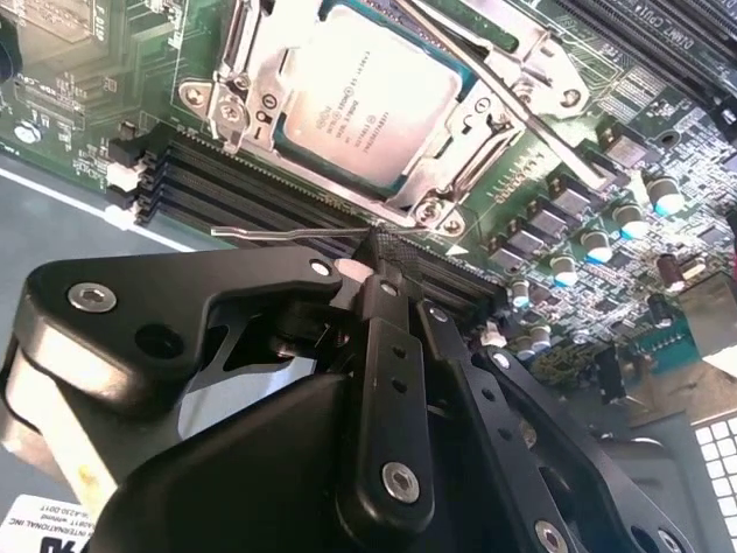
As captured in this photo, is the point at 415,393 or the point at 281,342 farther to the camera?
the point at 281,342

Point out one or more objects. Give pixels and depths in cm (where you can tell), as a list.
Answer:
- small flat silver-grey cpu (363, 98): 12.5 cm
- thin silvery cpu cover (460, 173): 14.2 cm
- green circuit board (65, 78): 14.3 cm
- thin silvery wire locking lever (288, 235)

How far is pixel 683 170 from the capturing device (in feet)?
0.444

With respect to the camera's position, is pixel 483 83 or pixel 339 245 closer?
pixel 483 83

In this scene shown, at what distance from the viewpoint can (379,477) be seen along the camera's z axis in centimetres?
6.2

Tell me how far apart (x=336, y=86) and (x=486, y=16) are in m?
0.041

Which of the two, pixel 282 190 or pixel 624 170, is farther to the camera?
pixel 282 190

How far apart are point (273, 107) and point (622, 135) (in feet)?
0.317

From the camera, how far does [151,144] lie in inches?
5.70

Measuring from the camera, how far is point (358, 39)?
0.114 metres

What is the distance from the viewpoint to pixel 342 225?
0.170m

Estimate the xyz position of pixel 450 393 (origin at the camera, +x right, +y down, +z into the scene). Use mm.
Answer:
(17, 24, 93)

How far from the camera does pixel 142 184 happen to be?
0.502 feet

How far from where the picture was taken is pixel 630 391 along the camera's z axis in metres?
0.189

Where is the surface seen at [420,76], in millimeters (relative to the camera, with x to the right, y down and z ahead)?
(13, -52, 119)

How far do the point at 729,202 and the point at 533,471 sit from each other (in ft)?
0.393

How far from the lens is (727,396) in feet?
0.549

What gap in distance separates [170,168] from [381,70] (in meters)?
0.083
